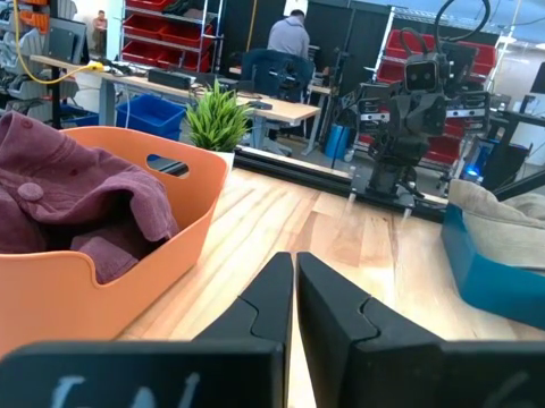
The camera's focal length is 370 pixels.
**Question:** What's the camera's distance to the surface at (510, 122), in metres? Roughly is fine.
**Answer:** 3.54 metres

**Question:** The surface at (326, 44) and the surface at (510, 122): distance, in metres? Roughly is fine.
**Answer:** 2.17 metres

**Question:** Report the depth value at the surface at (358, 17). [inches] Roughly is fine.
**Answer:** 168 inches

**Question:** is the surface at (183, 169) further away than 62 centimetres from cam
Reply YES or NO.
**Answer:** NO

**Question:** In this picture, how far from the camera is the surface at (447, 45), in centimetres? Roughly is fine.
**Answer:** 61 centimetres

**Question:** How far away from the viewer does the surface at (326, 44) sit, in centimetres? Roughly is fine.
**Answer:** 444 centimetres

